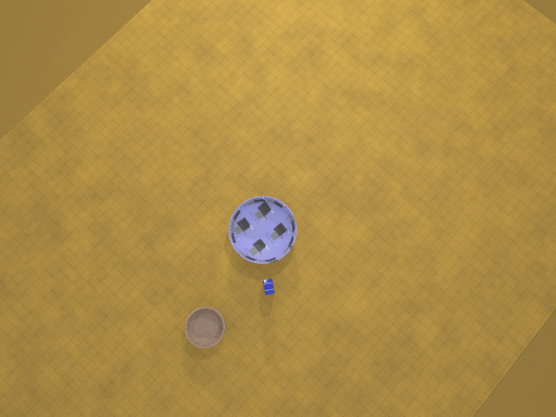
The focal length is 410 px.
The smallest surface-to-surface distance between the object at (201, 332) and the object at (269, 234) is 117 mm.
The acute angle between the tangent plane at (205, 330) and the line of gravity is 90°.
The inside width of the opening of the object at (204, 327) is 74 mm.
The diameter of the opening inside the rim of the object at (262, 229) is 137 mm.
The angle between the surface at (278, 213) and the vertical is 55°.
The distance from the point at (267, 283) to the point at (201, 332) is 174 mm.
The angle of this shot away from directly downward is 11°.
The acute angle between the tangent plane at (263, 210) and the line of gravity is 60°.
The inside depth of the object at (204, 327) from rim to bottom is 23 mm.
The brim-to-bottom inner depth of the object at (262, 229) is 35 mm.
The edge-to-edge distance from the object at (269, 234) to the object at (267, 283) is 31 mm.
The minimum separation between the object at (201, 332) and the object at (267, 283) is 97 mm.
